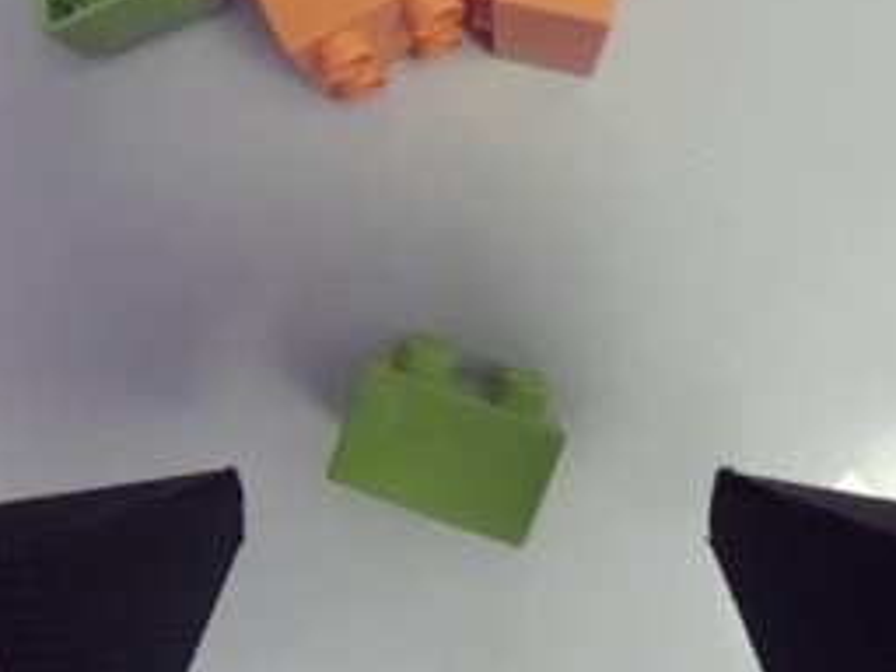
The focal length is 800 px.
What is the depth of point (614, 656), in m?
0.145
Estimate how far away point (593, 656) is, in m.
0.145
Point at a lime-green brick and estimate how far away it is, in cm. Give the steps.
Position in the image: (449, 442)
Opposite edges: (350, 398), (554, 472)
Apparent span = sqrt((554 - 350)**2 + (472 - 398)**2) = 217 px
Physical span ~ 3.2 cm
Depth = focal length * physical span / apparent span = 800 * 3.2 / 217 = 11.8 cm
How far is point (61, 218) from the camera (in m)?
0.147
